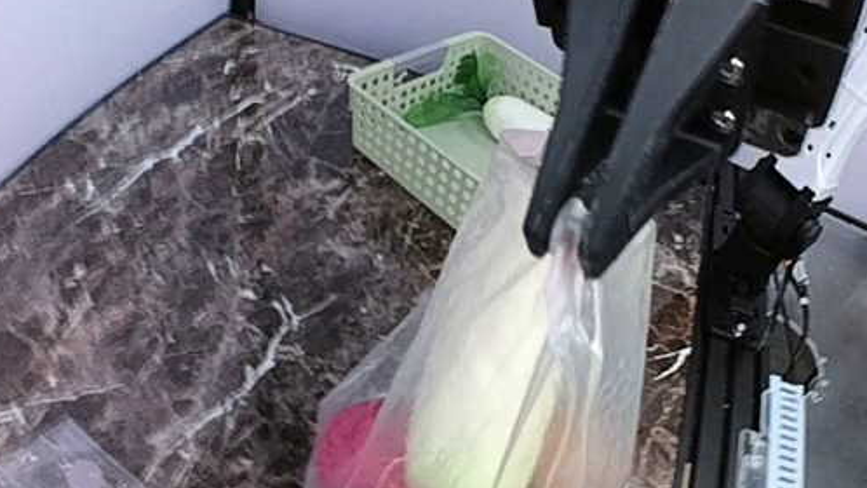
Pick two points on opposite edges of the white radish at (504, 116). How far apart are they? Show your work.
Physical span ≈ 6.4 cm
Endpoints: (484, 120), (540, 110)
Span in the image = √((540 - 484)² + (120 - 110)²) = 57 px
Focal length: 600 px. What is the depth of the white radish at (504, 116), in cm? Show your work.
Distance = focal length × physical span / span in the image = 600 × 6.4 / 57 = 67.4 cm
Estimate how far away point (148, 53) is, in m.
0.650
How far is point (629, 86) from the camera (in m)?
0.153
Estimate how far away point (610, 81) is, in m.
0.141
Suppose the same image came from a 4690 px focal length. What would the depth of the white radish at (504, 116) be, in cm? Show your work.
Distance = focal length × physical span / span in the image = 4690 × 6.4 / 57 = 526.6 cm
